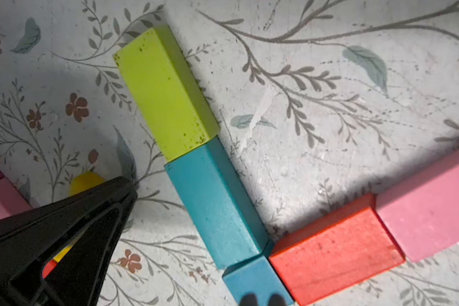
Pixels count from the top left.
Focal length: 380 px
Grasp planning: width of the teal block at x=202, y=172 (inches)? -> 1.3 inches
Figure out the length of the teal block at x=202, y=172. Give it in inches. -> 2.3 inches
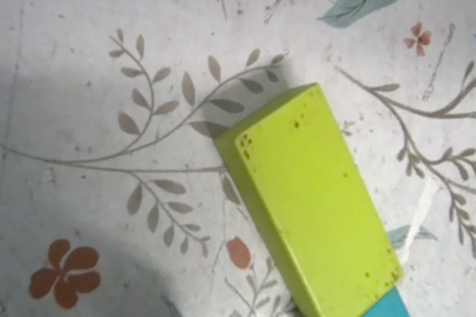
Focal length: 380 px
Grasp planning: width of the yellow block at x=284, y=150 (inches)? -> 1.2 inches
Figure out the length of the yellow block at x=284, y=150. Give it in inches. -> 2.4 inches
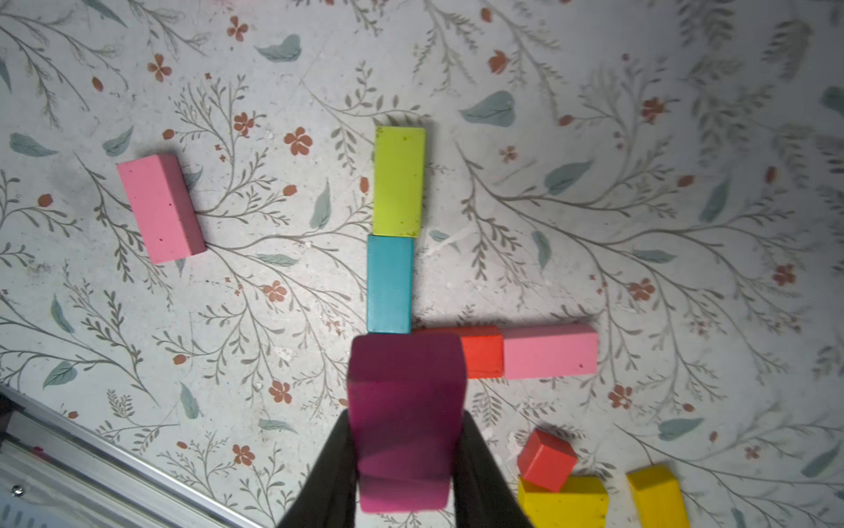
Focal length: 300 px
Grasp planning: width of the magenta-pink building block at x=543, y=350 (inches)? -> 1.2 inches
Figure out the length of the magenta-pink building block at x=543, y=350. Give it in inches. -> 2.4 inches
